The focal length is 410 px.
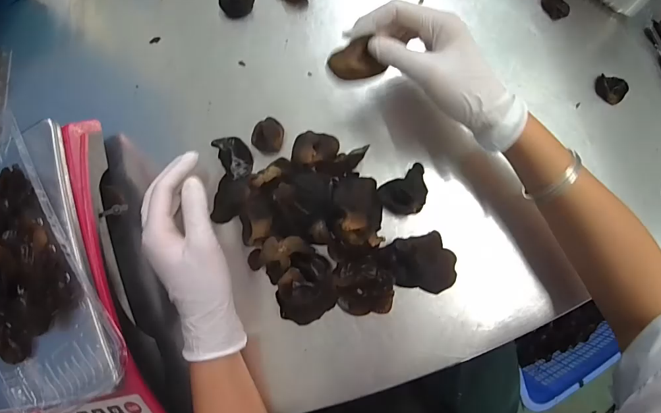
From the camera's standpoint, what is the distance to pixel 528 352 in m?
1.019

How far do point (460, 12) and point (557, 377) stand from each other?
93.9 cm

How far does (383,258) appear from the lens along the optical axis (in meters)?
0.328

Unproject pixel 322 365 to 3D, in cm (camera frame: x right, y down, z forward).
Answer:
(-0.6, 13.9, 33.5)

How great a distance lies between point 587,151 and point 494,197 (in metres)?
0.124

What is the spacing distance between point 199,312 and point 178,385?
114 mm

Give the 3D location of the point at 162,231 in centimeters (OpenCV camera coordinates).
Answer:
(-12.6, 1.9, 28.8)

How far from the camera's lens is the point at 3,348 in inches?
8.71

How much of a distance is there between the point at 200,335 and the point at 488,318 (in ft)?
0.792

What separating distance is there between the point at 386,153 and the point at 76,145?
27.3cm

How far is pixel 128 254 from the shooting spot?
0.358 meters

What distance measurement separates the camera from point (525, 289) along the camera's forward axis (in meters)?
0.336

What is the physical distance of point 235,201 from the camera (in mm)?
339

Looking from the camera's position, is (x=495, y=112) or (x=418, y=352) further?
(x=418, y=352)

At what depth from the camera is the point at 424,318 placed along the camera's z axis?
0.333m

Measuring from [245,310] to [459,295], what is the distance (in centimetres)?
19.3

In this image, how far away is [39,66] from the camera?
398 millimetres

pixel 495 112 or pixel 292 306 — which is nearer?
pixel 495 112

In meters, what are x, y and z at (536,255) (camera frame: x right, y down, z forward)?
(0.190, 0.044, 0.336)

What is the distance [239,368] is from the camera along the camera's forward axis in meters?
0.298
